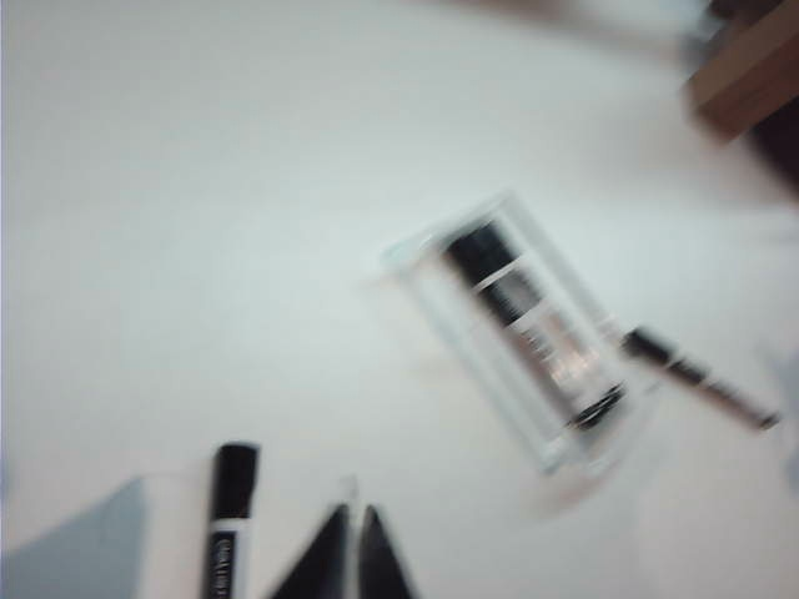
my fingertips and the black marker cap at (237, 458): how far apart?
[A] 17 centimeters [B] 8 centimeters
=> A
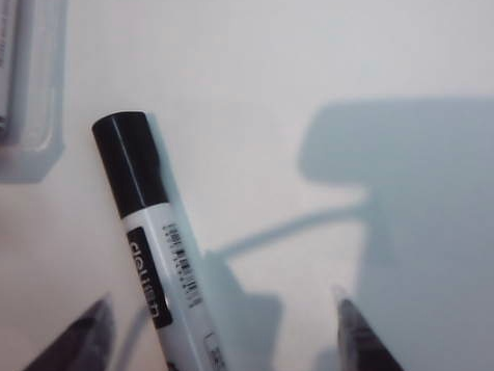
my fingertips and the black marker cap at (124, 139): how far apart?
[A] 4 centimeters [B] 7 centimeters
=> B
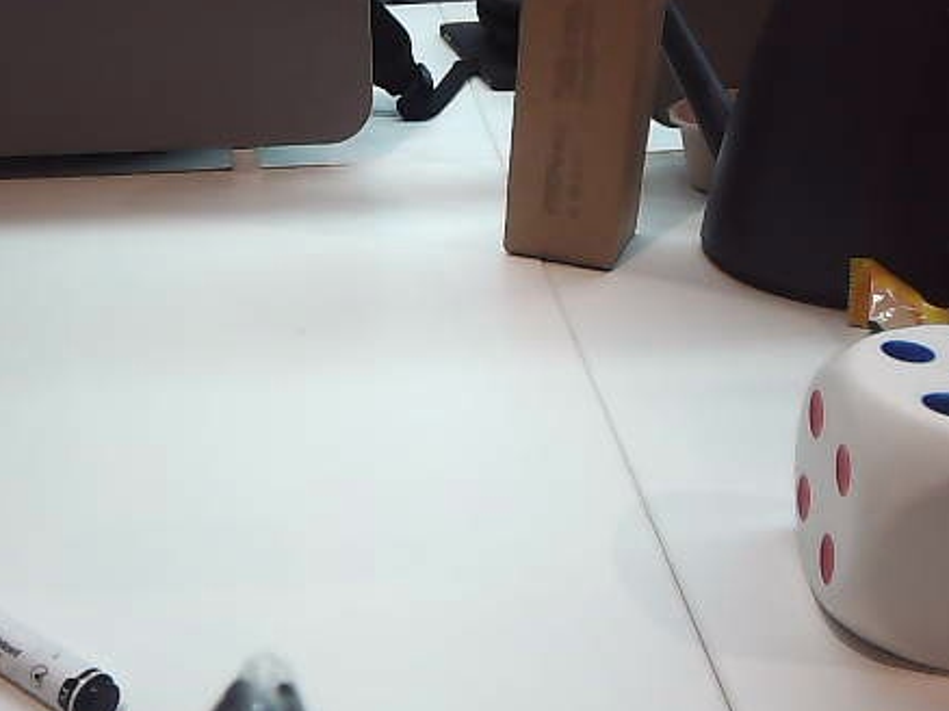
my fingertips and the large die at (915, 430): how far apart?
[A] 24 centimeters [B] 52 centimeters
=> A
